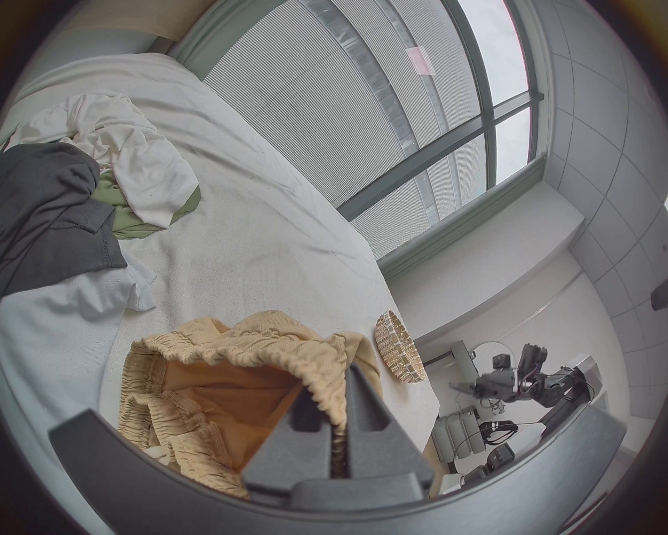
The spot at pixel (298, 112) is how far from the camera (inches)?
33.6 in.
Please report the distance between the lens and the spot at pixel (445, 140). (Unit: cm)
Somewhere near 112.2 cm.
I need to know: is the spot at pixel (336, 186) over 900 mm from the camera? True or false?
true
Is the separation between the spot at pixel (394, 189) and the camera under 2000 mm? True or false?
true
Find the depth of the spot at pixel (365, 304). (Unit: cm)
69.1 cm, roughly.
